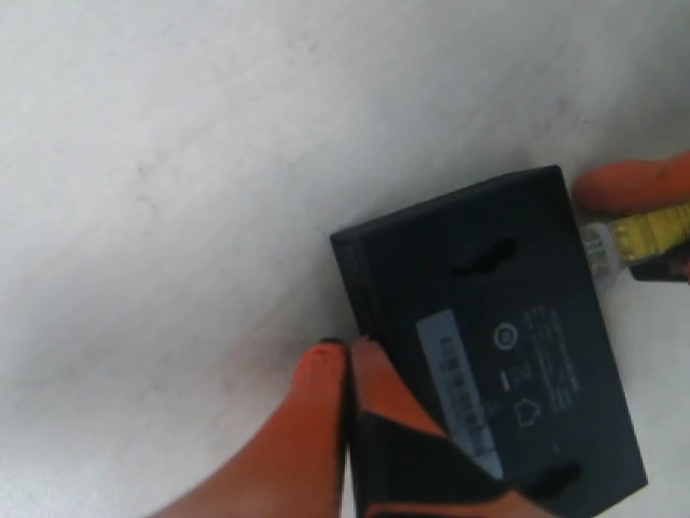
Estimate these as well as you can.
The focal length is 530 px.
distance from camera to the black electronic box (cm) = 11.6
